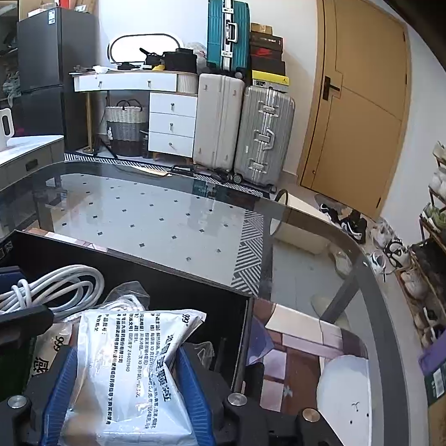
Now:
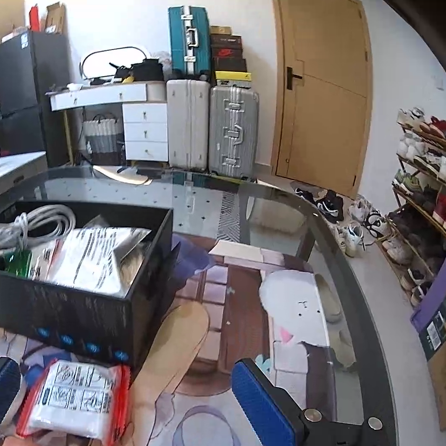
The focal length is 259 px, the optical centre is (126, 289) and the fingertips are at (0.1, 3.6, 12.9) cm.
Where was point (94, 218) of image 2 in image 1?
[126, 283]
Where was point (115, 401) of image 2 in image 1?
out of view
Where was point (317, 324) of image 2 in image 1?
[363, 431]
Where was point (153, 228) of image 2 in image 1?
[210, 312]
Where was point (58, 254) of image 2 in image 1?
[74, 348]
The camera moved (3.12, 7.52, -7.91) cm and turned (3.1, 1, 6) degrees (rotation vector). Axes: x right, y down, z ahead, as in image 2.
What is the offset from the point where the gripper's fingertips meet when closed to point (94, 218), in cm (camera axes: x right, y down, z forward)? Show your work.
Same point in image 1: (126, 283)
Lens distortion: small
Corrected for the turn = (126, 283) rotated by (-3.1, -1, -6) degrees = (122, 297)
Parallax in y = 297 − 218 = 79 px
Pixels from centre = 297 − 289 = 8 px
Depth = (focal length × move down − pixels from centre × move ahead) / parallax = (259 × 7.52 − 8 × (-7.91)) / 79 = (1947.68 − (-63.28)) / 79 = 2010.96 / 79 = 25.5 cm
Right of the camera ≈ -3.2 cm
Down from the camera ≈ -7.2 cm
From the fingertips = (right, down, depth) − fingertips = (-3.2, -7.2, 25.5) − (0.1, 3.6, 12.9) = (-3.3, -10.8, 12.6) cm
Between the fingers? no
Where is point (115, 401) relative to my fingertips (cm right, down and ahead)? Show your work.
Same point in image 1: out of view, so can't triangulate
Estimated depth ≈ 14.9 cm
Right of the camera ≈ -0.7 cm
Down from the camera ≈ 6.9 cm
From the fingertips = (right, down, depth) − fingertips = (-0.7, 6.9, 14.9) − (0.1, 3.6, 12.9) = (-0.8, 3.3, 2.0) cm
Between the fingers? no
